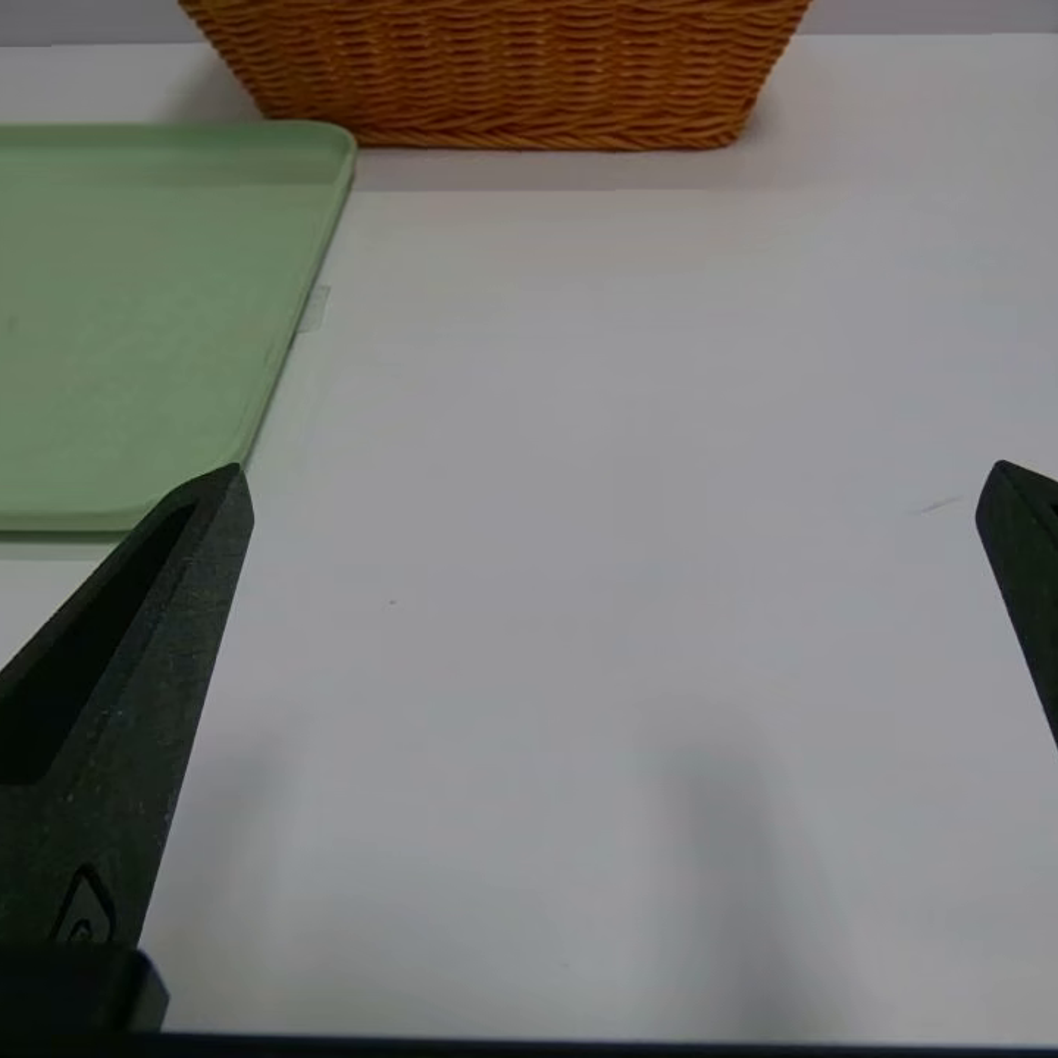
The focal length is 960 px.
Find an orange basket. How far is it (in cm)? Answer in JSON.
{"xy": [517, 75], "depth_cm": 40.9}
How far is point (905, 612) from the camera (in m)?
0.238
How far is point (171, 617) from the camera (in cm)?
9.2
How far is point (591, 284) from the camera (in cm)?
35.3
